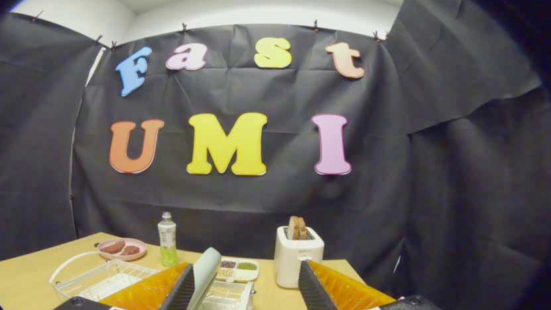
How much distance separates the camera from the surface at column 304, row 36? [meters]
About 0.662 meters
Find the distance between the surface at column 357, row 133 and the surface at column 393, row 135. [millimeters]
About 126 millimeters
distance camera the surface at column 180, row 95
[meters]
About 0.642 meters
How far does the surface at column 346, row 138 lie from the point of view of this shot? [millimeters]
About 606 millimeters
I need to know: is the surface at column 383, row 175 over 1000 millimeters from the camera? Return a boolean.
False
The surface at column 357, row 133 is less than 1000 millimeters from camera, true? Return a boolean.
True
